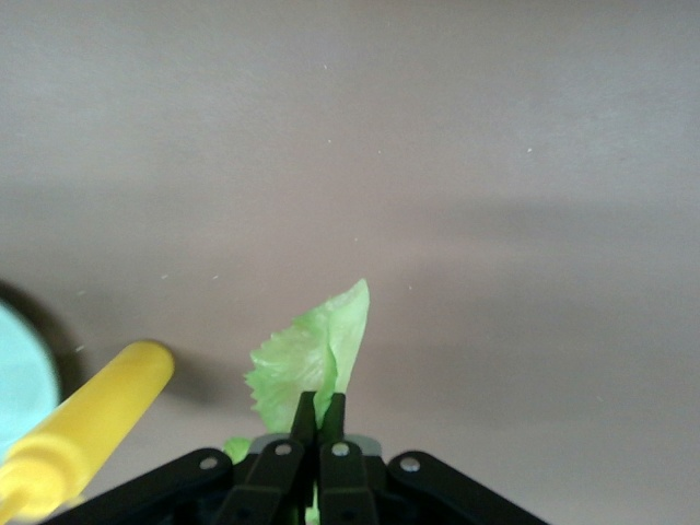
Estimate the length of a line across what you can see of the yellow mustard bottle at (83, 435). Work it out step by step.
True size ≈ 4.6 cm
Endpoints: (58, 406), (105, 461)
Apparent size = √((105 - 58)² + (461 - 406)²) = 72 px
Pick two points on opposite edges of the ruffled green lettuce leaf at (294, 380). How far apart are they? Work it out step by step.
True size ≈ 5.7 cm
Endpoints: (253, 409), (365, 331)
Apparent size = √((365 - 253)² + (409 - 331)²) = 136 px
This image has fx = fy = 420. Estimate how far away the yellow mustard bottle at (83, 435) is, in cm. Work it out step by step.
Depth = focal length · true size / apparent size = 420 · 4.6 / 72 = 26.8 cm
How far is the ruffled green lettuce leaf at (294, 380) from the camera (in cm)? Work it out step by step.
Depth = focal length · true size / apparent size = 420 · 5.7 / 136 = 17.6 cm
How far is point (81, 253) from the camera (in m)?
0.35
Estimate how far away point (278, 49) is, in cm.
31.4
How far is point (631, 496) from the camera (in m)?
0.43
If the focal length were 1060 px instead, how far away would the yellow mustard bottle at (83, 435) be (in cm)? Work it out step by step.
Depth = focal length · true size / apparent size = 1060 · 4.6 / 72 = 67.7 cm
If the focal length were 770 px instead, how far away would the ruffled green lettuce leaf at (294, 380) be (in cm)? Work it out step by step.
Depth = focal length · true size / apparent size = 770 · 5.7 / 136 = 32.3 cm
